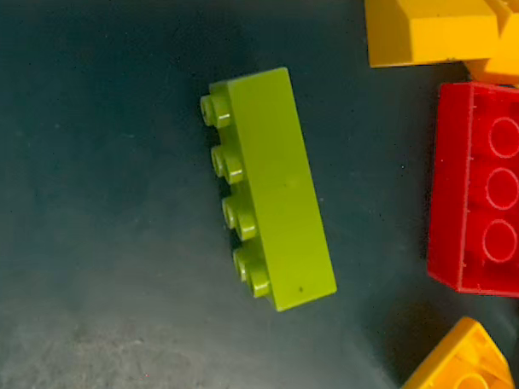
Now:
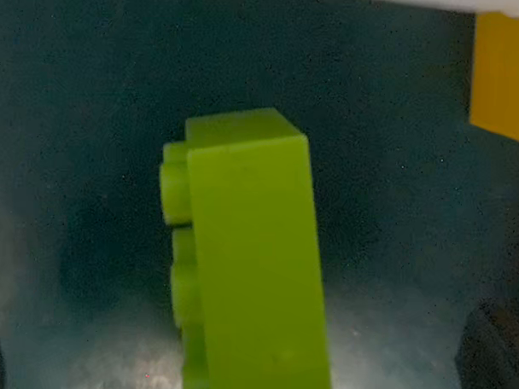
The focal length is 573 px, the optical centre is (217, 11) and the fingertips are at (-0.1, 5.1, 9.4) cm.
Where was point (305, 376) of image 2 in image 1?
[302, 192]
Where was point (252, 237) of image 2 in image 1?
[266, 120]
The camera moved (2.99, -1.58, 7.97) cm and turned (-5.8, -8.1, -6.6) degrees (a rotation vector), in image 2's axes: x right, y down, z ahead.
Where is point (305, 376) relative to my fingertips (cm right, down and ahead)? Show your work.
Match in image 1: (302, 192)
Lens distortion: small
With the camera's turn undone = (302, 192) rotated by (5.8, 8.1, 6.6) degrees = (365, 147)
Disparity in y = 147 - 376 = -229 px
Pixels from centre = 147 - 11 = 136 px
Depth = (focal length * move down - pixels from centre * move ahead) / disparity = (573 * (-1.58) - 136 * 7.97) / (-229) = (-905.34 - 1083.92) / (-229) = -1989.26 / (-229) = 8.7 cm
Right of the camera: about 1.3 cm
Down from the camera: about 5.1 cm
Offset = (right, down, depth) - fingertips = (1.3, 5.1, 8.7) - (-0.1, 5.1, 9.4) = (1.4, 0.0, -0.7) cm
Would the fingertips close on that exact spot? yes
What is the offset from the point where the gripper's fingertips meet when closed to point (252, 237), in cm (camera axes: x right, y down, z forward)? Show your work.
Match in image 1: (266, 120)
Lens distortion: small
With the camera's turn undone = (266, 120) rotated by (5.8, 8.1, 6.6) degrees = (338, 72)
Disparity in y = 72 - 237 = -165 px
Pixels from centre = 72 - 11 = 61 px
Depth = (focal length * move down - pixels from centre * move ahead) / disparity = (573 * (-1.58) - 61 * 7.97) / (-165) = (-905.34 - 486.17) / (-165) = -1391.51 / (-165) = 8.4 cm
Right of the camera: about 0.5 cm
Down from the camera: about 3.1 cm
Offset = (right, down, depth) - fingertips = (0.5, 3.1, 8.4) - (-0.1, 5.1, 9.4) = (0.6, -2.0, -1.0) cm
Would the fingertips close on that exact spot? no
